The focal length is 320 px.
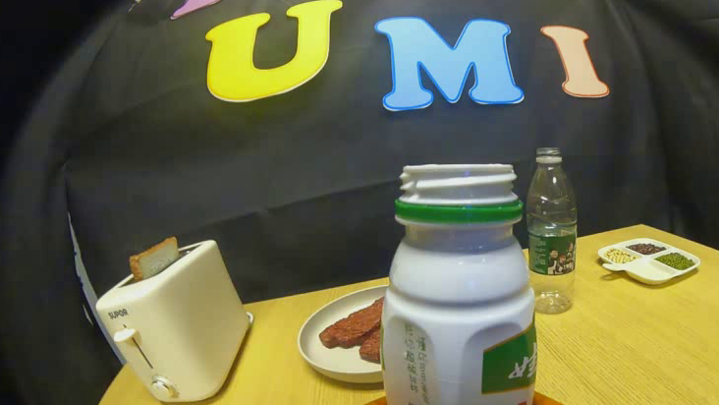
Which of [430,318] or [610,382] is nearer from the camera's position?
[430,318]

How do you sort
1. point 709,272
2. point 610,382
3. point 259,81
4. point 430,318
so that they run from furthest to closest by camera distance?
point 259,81, point 709,272, point 610,382, point 430,318

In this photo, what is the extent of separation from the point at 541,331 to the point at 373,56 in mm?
661

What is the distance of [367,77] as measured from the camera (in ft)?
2.091

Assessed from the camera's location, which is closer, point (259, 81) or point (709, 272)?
point (709, 272)

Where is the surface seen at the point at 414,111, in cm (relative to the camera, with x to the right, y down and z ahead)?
(10.2, -22.1, 65.2)

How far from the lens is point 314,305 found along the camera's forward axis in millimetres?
485

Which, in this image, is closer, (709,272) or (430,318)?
(430,318)

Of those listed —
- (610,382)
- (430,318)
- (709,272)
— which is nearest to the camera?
(430,318)

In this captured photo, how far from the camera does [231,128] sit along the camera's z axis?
1.992 feet

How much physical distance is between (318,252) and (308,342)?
0.302 metres

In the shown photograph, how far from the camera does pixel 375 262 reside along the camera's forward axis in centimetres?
64.5

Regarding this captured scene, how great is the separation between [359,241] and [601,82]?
0.843 meters

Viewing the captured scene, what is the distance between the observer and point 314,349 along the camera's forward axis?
330 mm

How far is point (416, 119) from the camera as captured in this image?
2.138ft

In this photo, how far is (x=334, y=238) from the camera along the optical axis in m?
0.636

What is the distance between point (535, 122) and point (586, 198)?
281 millimetres

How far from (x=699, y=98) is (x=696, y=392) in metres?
0.995

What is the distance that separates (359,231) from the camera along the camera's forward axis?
0.641 metres

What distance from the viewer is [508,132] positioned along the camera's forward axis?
67.4 centimetres

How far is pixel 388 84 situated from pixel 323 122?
0.524 ft

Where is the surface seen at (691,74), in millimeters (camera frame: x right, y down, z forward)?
(893, -564, 511)

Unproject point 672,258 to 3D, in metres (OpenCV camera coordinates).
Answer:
(0.503, 0.076, 0.336)
